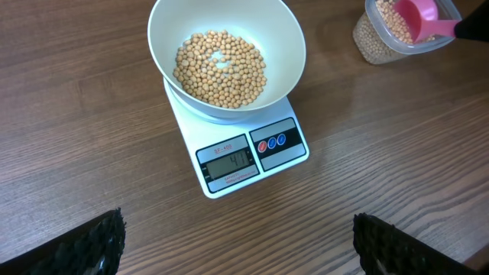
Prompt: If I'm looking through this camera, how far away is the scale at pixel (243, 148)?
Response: About 315 millimeters.

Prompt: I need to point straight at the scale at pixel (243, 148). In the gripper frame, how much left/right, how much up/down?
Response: Move 2 millimeters to the left and 79 millimeters down.

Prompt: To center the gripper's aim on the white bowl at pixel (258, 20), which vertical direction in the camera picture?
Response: Up, in the image.

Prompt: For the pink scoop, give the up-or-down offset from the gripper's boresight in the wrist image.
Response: Move 76 millimeters up.

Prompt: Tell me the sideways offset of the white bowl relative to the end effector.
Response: 17 millimeters to the right.

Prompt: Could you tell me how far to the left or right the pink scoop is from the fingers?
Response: It comes to 257 millimeters to the right.

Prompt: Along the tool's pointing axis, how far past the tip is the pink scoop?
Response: 322 millimeters forward.

